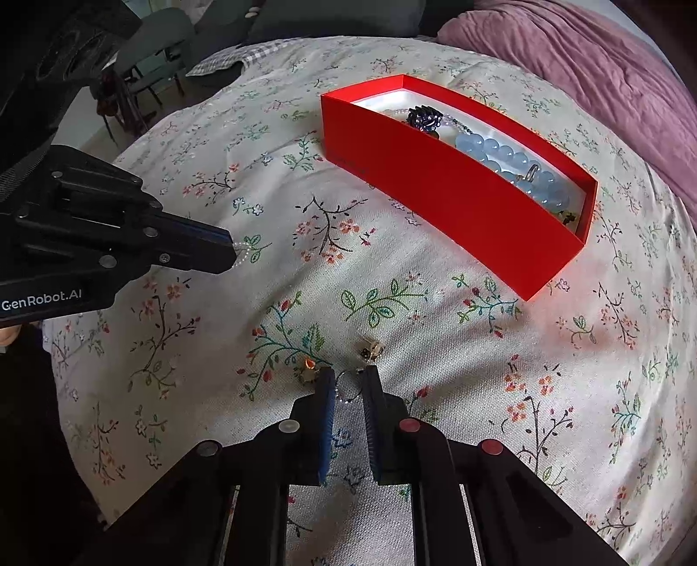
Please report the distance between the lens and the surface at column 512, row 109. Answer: 211 mm
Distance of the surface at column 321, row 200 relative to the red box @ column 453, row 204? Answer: 82 mm
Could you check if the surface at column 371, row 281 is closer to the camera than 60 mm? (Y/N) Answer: N
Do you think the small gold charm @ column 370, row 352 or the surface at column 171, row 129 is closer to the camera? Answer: the small gold charm @ column 370, row 352
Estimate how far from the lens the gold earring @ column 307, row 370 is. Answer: 121 mm
